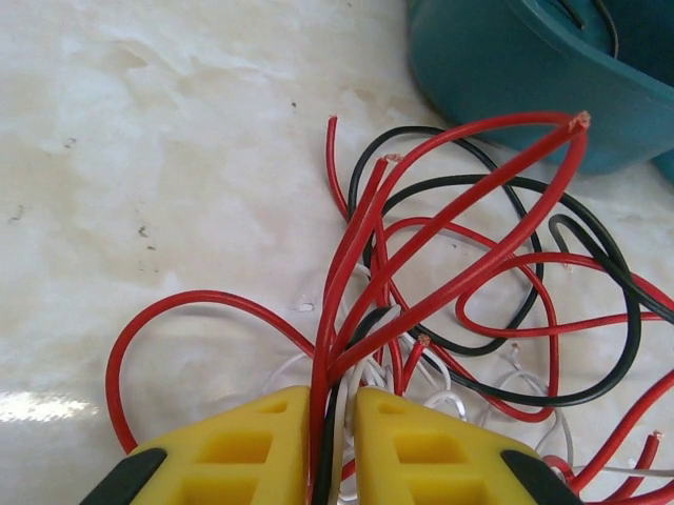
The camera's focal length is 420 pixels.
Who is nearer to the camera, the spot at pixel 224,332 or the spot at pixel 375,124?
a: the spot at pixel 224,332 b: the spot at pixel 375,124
a: the spot at pixel 224,332
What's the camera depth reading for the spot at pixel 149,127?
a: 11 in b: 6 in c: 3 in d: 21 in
b: 6 in
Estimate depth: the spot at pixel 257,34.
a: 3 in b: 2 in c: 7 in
c: 7 in
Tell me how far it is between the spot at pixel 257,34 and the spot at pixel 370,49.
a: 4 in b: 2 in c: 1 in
b: 2 in
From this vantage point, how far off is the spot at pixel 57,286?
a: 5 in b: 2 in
a: 5 in
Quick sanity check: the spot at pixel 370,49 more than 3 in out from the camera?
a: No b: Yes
b: Yes
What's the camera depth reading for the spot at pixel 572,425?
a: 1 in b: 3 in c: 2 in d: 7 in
d: 7 in
